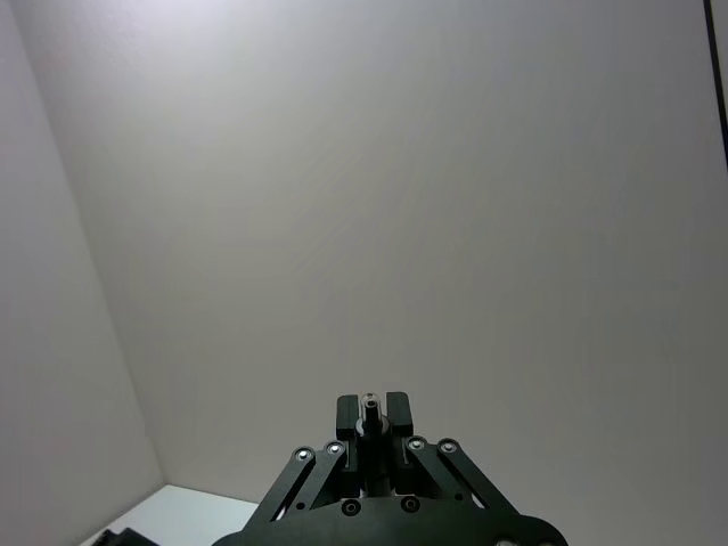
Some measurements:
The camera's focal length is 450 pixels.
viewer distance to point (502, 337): 45.0 cm.
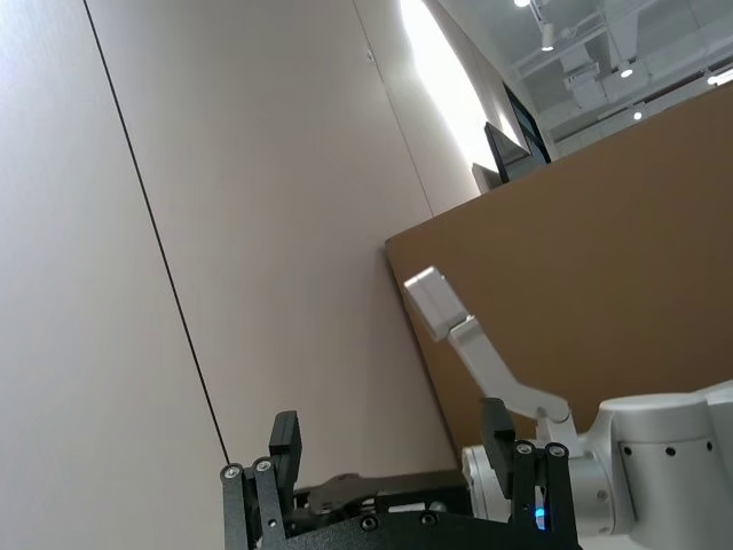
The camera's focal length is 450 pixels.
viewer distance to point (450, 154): 182.1 cm.
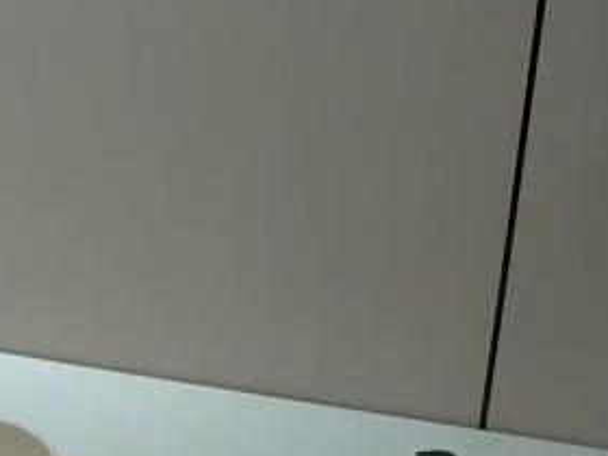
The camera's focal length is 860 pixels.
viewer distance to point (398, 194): 52.6 cm.
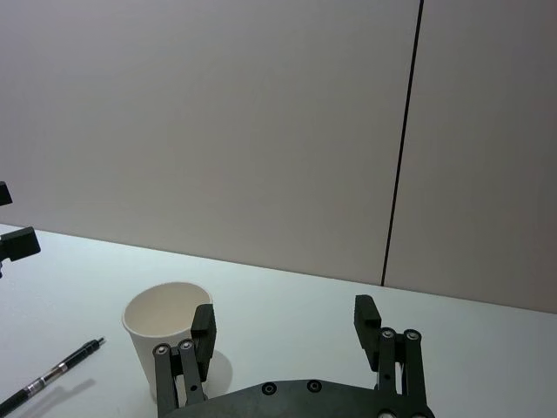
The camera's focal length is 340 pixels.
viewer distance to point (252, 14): 45.2 cm.
